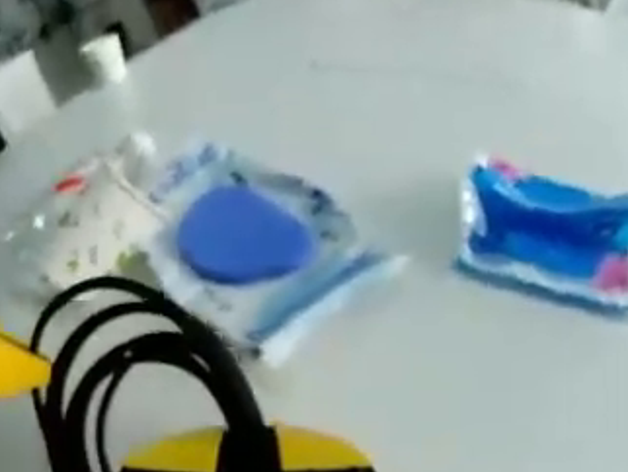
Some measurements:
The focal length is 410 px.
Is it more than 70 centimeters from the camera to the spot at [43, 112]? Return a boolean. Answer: True
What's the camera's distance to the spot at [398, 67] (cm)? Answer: About 48.6 centimeters from the camera.
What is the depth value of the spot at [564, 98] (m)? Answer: Maybe 0.395 meters.
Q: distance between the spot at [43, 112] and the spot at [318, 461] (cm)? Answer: ~221.2 centimeters
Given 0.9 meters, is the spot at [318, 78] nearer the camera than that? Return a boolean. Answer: True
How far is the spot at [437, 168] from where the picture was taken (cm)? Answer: The spot at [437, 168] sits about 32.2 centimeters away.
